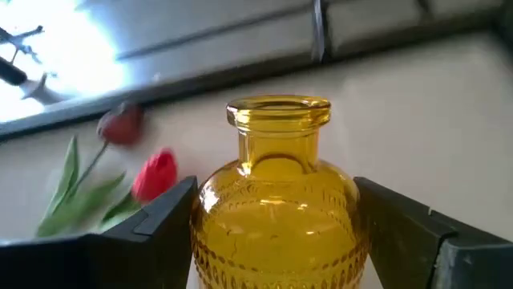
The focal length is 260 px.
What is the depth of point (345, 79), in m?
0.243
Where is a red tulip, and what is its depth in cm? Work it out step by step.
Location: (155, 179)
Opposite edges: (132, 191), (175, 162)
Size in the image = sqrt((175 - 132)**2 + (191 - 162)**2) = 52 px
True size ~ 4.4 cm
Depth = focal length * true size / size in the image = 260 * 4.4 / 52 = 22.0 cm
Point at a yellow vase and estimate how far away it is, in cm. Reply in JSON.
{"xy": [278, 236], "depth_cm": 7.1}
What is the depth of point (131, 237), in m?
0.060
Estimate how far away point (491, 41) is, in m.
0.221
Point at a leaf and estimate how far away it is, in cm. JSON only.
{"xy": [84, 204], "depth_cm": 24.1}
